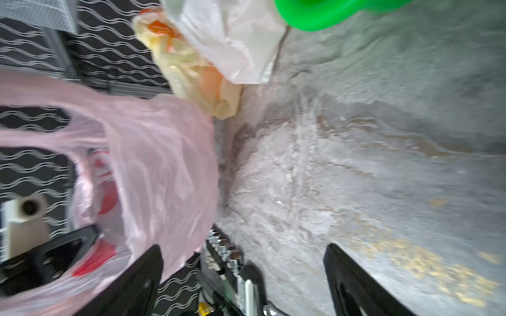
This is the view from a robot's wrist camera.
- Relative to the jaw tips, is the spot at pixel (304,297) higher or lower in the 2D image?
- In the 2D image, the spot at pixel (304,297) appears lower than the jaw tips.
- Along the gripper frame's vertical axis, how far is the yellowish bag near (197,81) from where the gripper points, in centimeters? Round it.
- Move the gripper 5 centimeters up.
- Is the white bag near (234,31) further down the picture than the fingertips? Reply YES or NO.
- NO.
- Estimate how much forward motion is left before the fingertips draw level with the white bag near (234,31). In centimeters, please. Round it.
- 21 centimeters ahead.
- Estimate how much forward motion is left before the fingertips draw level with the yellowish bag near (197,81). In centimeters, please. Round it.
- 32 centimeters ahead.
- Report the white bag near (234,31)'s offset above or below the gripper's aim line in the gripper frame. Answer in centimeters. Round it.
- It's 12 centimeters up in the gripper's frame.
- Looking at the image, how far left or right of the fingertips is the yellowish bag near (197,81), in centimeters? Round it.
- About 10 centimeters left, I think.
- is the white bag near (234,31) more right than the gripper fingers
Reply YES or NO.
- NO
